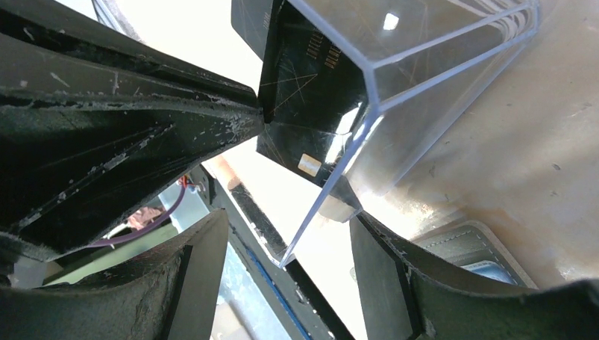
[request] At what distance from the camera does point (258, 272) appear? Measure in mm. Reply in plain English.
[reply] I'd estimate 376 mm.
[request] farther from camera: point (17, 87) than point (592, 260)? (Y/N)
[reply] N
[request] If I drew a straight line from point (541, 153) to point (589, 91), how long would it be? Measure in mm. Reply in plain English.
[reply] The distance is about 20 mm.
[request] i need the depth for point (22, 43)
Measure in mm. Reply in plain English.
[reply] I'd say 66 mm.
